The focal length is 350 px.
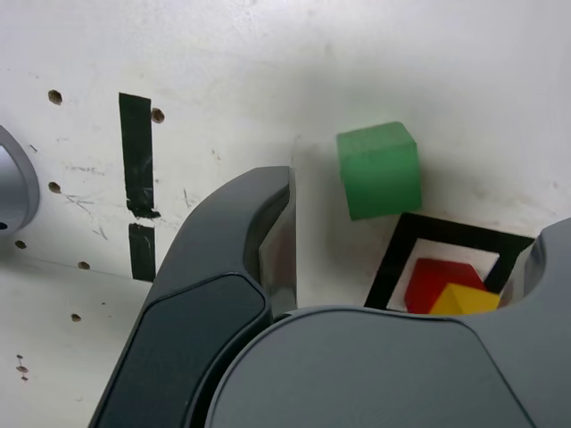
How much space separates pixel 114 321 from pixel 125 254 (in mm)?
83

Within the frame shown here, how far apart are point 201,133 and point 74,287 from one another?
7.42 inches

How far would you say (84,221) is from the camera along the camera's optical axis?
25.9 cm

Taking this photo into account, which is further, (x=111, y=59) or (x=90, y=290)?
(x=90, y=290)

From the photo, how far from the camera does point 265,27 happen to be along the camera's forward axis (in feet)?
0.599

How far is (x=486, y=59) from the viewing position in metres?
0.182

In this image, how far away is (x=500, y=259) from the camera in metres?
0.248

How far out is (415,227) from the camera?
0.787ft

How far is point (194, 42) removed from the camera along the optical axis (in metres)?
0.189

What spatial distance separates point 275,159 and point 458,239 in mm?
139

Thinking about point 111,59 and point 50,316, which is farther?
point 50,316

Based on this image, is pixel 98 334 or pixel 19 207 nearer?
pixel 19 207

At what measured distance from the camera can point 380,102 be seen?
7.80 inches

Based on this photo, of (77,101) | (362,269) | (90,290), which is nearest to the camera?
(77,101)

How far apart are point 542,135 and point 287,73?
15.2 centimetres

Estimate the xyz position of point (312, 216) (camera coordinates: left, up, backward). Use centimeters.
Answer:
(-2.1, -0.1, -24.1)

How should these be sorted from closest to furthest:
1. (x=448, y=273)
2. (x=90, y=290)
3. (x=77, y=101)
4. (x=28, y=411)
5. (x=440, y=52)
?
1. (x=440, y=52)
2. (x=77, y=101)
3. (x=448, y=273)
4. (x=90, y=290)
5. (x=28, y=411)

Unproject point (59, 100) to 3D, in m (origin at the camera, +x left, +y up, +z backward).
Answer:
(0.138, 0.070, -0.212)

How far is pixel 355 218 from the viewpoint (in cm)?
19.5

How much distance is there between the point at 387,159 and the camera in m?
0.176

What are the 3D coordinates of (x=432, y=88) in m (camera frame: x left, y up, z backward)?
(-0.083, 0.070, -0.192)

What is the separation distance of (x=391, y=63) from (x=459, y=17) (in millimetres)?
38

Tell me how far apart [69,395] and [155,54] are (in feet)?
1.255
